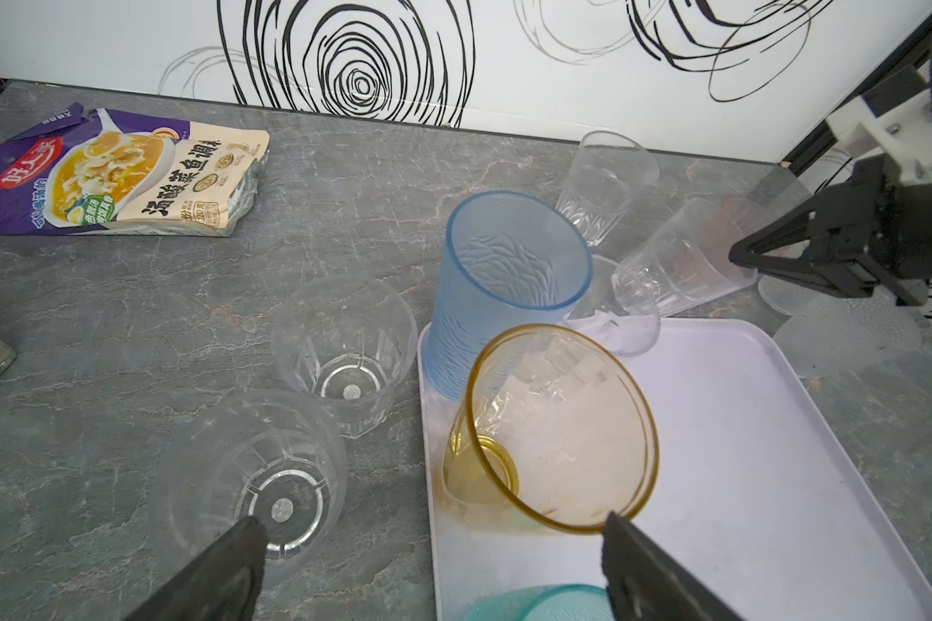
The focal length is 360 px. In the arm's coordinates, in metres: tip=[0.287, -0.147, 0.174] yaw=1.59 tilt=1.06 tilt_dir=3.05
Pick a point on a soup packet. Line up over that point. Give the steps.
Soup packet: at (104, 170)
Spot straight below the gripper: (384, 557)
Offset right in the picture ≈ -0.281 m
Offset up in the picture ≈ 0.283 m
Picture right, in the arm's axes = (cos(yaw), sin(yaw)) = (cos(1.59), sin(1.59)) = (-0.019, 1.000)
Picture up, in the arm's axes = (-sin(yaw), cos(yaw)) = (-1.000, -0.019)
Move = offset right × picture right + offset up × picture up = -0.281 × (-0.019, 1.000) + 0.283 × (-1.000, -0.019) = (-0.278, -0.286) m
Goal = tip + move = (0.287, -0.147) + (-0.278, -0.286) = (0.009, -0.433) m
Distance to move = √((-0.278)² + (-0.286)²) = 0.399 m
Lined up already (within 0.02 m)? 0.399 ≥ 0.02, so no
